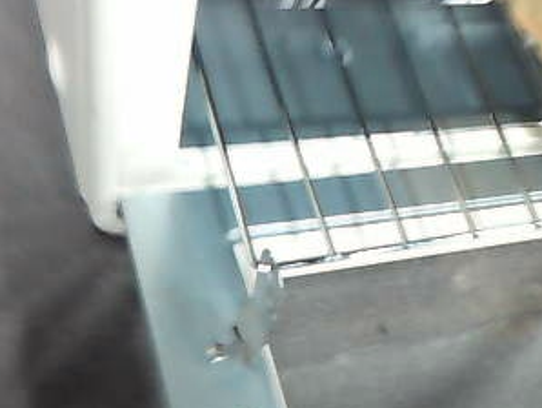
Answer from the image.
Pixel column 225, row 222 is 1.6 inches above the tabletop.
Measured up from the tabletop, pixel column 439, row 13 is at 1.1 inches.
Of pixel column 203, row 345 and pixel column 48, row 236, pixel column 48, row 236 is lower.
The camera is 10.4 inches above the tabletop.
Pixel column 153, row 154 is 2.5 inches above the tabletop.
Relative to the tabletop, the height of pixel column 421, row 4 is 1.2 inches.
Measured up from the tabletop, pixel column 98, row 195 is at 1.7 inches.
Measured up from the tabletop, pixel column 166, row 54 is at 4.2 inches.
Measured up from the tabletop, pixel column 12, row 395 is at 0.0 inches.
